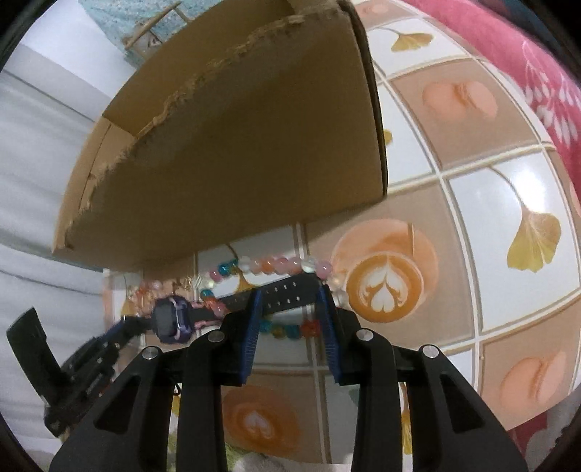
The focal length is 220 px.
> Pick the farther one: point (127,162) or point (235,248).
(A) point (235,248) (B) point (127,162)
A
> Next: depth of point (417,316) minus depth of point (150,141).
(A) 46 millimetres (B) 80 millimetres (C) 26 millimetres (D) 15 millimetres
A
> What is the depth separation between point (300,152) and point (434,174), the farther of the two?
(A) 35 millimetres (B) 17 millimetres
A
